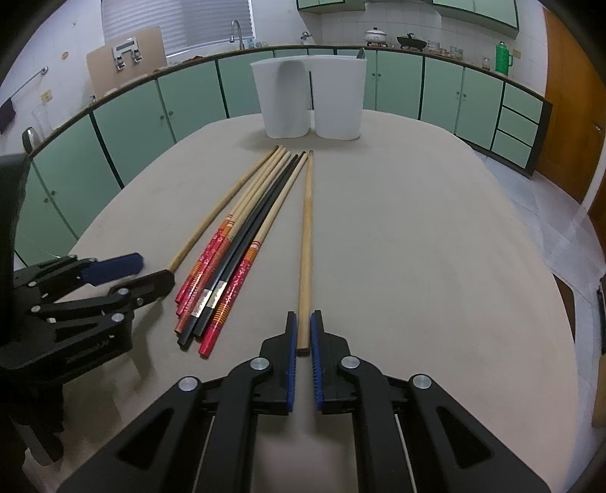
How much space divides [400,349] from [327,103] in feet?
0.946

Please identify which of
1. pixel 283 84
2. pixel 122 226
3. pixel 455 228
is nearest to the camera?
pixel 455 228

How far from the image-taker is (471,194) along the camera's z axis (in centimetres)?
19.5

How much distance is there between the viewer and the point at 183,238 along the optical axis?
0.183 metres

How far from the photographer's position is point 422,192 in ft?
0.650

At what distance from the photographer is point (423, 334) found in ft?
0.369

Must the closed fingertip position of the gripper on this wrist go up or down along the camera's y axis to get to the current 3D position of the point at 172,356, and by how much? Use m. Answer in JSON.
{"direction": "down", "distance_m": 0.022}

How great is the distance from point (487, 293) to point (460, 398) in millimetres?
76

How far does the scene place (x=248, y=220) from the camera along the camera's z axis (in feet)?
0.601

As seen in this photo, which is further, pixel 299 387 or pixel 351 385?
pixel 299 387

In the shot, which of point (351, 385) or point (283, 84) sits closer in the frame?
point (351, 385)

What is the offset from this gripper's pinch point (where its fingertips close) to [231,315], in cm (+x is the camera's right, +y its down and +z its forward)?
(-4.4, -0.3, 0.3)

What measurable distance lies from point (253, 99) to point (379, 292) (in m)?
1.832

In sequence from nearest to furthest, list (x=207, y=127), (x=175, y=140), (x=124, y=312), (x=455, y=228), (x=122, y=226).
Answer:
(x=124, y=312) < (x=455, y=228) < (x=122, y=226) < (x=207, y=127) < (x=175, y=140)

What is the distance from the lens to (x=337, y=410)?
0.212 feet

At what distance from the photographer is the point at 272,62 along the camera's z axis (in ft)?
0.687

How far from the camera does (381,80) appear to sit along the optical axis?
1.650 m

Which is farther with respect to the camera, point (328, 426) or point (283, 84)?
point (283, 84)

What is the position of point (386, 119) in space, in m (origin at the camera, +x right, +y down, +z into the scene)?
(0.151, -0.252, 0.349)

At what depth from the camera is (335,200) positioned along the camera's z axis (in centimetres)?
19.7

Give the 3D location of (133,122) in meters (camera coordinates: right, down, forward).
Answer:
(-0.990, -0.796, 0.911)

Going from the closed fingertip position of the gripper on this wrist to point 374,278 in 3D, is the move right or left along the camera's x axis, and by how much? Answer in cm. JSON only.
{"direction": "right", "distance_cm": 4.3}

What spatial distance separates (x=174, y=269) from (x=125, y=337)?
0.277ft

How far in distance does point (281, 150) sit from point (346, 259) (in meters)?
0.192

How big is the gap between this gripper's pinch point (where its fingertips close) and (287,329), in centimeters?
2.6

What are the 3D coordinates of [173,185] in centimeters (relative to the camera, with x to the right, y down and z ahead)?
(-16.7, -9.3, 25.5)

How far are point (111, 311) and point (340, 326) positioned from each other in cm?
12.7
